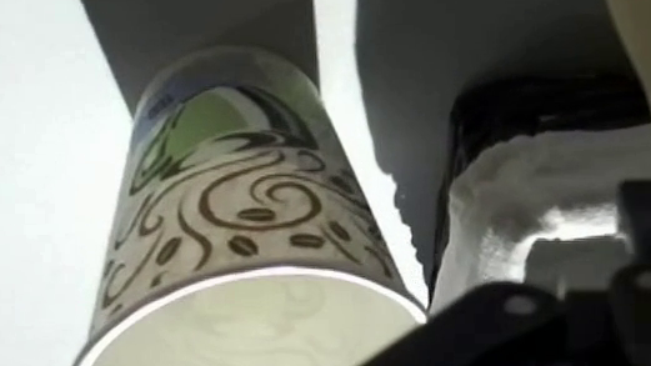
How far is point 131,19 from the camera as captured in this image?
29.5cm

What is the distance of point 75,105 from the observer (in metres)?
0.31

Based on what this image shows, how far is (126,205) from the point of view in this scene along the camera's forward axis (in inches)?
10.20

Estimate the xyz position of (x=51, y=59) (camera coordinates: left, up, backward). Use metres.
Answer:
(0.081, 0.038, -0.302)

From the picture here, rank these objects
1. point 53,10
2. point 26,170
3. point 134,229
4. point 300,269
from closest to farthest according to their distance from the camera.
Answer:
point 300,269 → point 134,229 → point 53,10 → point 26,170

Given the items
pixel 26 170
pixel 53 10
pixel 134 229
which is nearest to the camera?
pixel 134 229

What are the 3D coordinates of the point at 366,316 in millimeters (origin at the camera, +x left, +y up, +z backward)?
(-12, -38, -262)

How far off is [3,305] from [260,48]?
0.14 m

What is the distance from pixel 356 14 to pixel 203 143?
74 mm

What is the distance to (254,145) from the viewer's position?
25.3 cm

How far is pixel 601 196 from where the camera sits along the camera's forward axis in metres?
0.25

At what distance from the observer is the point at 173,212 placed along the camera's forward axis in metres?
0.23

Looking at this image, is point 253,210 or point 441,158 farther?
point 441,158

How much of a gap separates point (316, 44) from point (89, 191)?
95 mm

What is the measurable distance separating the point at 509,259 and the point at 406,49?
0.296 feet

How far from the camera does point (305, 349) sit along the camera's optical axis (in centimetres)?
28.1

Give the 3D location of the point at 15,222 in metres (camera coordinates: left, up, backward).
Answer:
(0.102, -0.013, -0.343)

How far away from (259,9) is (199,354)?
106mm

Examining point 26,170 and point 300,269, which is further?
point 26,170

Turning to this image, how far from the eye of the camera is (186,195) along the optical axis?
23.8 cm

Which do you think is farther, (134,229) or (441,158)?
(441,158)

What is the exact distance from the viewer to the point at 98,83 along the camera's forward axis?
0.31m

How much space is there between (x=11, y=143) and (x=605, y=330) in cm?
24.4
